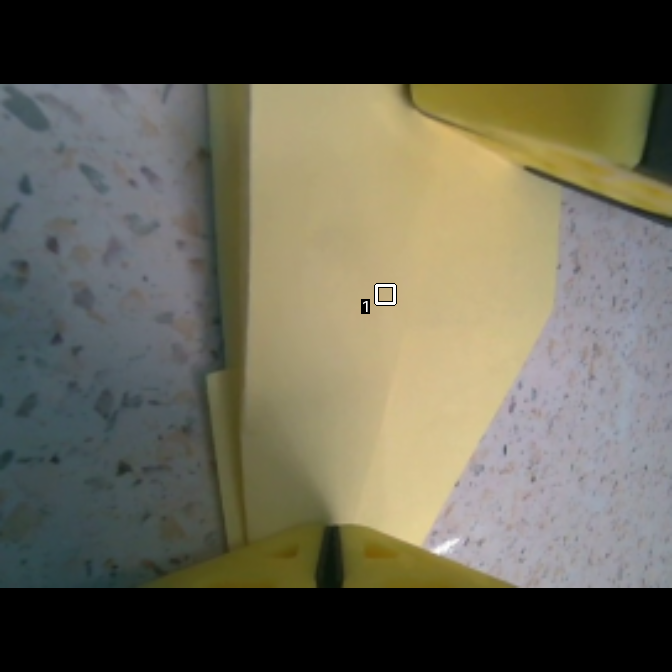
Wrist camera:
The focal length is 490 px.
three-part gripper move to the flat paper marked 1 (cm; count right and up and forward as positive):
(+1.0, +4.4, +2.0)
